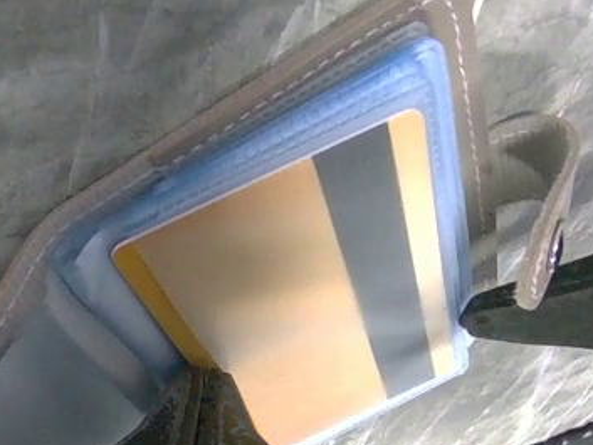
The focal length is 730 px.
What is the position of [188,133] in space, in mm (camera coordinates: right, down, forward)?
(-17, -14, 114)

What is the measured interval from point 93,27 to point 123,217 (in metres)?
0.03

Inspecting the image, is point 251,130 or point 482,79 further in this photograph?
point 482,79

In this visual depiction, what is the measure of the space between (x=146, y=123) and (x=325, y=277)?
0.04m

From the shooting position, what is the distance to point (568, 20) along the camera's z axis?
0.15 meters

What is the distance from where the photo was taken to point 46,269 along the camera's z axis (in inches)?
4.33

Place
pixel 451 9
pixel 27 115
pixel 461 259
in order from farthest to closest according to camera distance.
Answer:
pixel 461 259, pixel 451 9, pixel 27 115

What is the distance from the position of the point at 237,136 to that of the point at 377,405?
0.09 metres

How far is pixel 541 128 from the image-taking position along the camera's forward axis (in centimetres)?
15.6

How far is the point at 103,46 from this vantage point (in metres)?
0.10

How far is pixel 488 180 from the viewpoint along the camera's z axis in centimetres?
15.5

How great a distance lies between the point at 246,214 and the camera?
118 millimetres

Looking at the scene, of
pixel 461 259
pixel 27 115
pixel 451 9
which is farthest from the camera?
pixel 461 259

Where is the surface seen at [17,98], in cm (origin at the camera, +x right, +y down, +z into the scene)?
(-3.8, -1.7, 9.7)

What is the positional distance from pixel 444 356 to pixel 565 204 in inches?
1.83

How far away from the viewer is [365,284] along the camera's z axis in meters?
0.14

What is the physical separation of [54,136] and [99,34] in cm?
1.6

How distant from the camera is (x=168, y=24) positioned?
0.10 metres

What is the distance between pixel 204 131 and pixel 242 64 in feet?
0.04

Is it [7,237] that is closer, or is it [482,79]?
[7,237]

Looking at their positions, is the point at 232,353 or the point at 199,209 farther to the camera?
the point at 232,353

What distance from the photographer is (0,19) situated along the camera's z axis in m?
0.09

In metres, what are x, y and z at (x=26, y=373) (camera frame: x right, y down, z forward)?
(-0.045, 0.025, 0.115)
